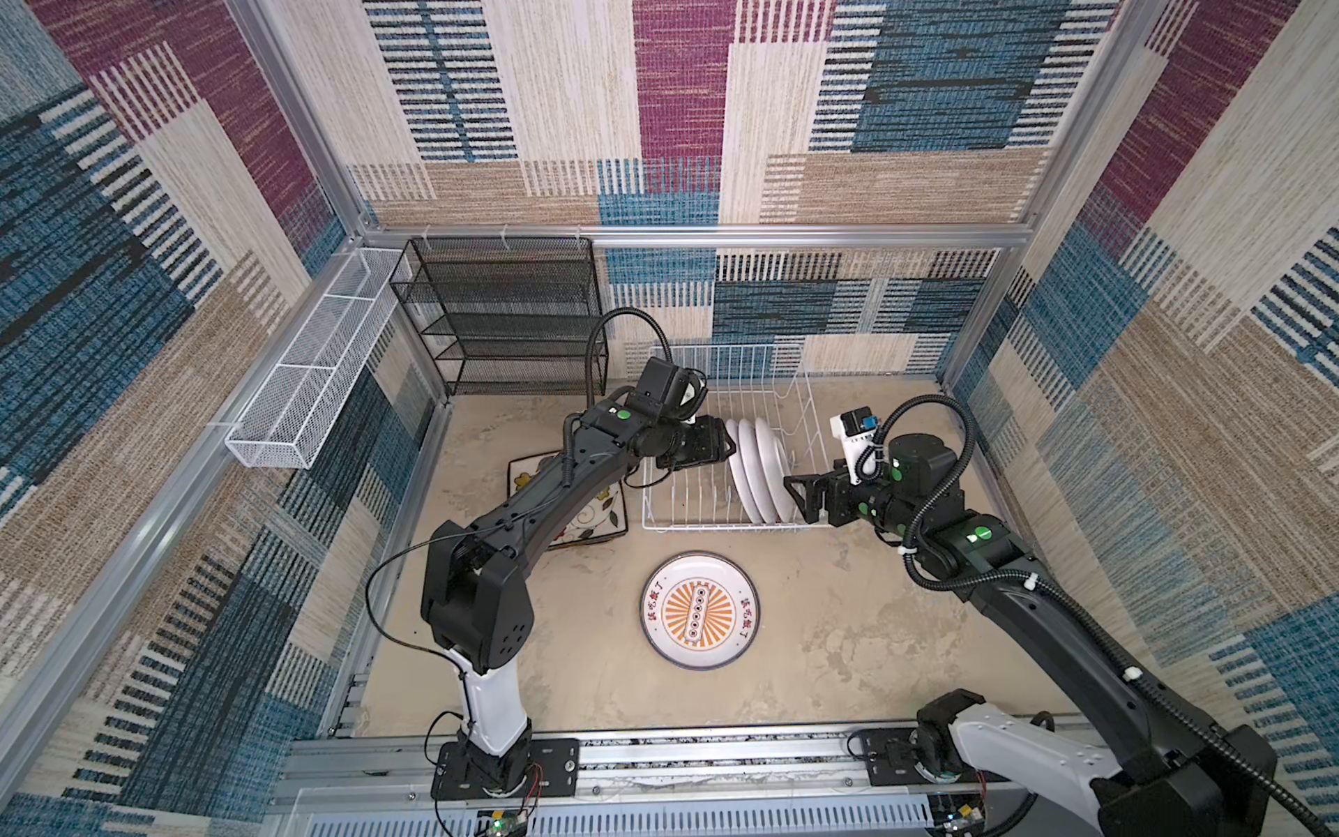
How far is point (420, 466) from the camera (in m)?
1.153
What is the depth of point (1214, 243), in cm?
64.0
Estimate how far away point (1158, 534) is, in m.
0.731
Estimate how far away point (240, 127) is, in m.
0.701
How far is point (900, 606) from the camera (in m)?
0.895
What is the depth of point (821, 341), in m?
1.192
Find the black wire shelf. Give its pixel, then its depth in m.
(497, 316), 1.113 m
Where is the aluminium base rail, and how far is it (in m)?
(785, 784), 0.742 m
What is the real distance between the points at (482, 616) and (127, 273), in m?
0.526
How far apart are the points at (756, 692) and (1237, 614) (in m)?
0.603
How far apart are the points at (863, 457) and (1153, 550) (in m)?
0.460
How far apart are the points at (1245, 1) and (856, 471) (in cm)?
68.7
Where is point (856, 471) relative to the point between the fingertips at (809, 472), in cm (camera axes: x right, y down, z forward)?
3.0, -1.0, -11.2
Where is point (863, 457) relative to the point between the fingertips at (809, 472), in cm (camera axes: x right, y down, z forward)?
3.7, -2.7, -11.7
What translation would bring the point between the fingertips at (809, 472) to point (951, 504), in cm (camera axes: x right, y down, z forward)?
10.2, 2.0, -20.1
